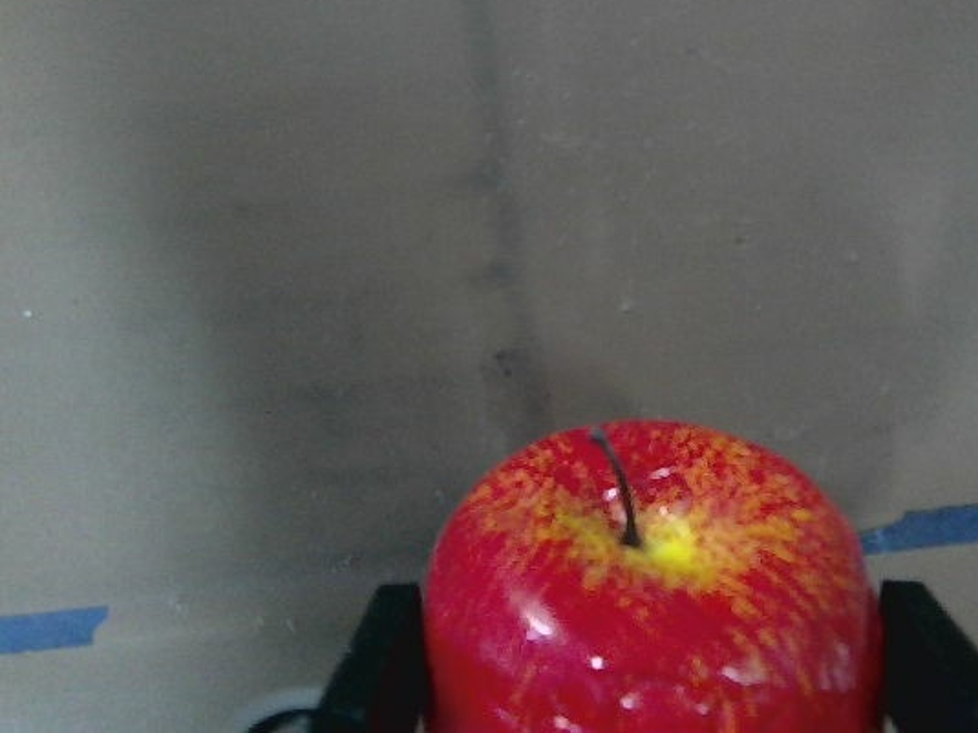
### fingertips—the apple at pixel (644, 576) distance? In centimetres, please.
3.9 cm

